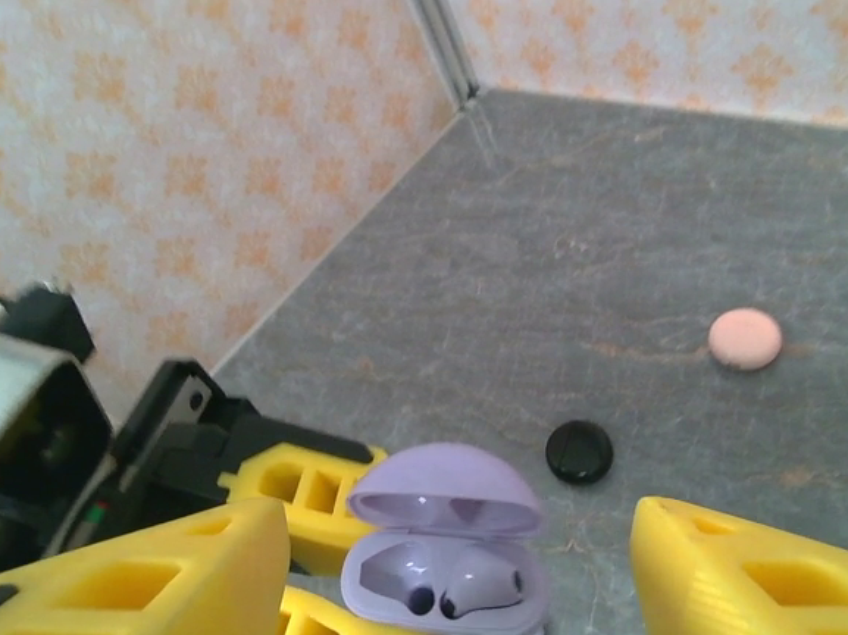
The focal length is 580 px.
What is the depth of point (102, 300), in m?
0.625
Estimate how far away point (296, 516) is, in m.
0.146
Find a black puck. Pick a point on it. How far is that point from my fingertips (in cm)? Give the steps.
Where the fingertips would meet: at (459, 523), depth ≈ 9.3 cm
Black puck: at (579, 451), depth ≈ 41.8 cm
Ahead = object depth - fingertip depth = 41.8 - 9.3 = 32.5 cm
Right of the fingertips ≈ 8.9 cm
Down from the fingertips ≈ 7.1 cm
Total distance = sqrt(ahead^2 + right^2 + down^2) = sqrt(32.5^2 + 8.9^2 + 7.1^2) = 34.4 cm
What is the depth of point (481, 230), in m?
0.639
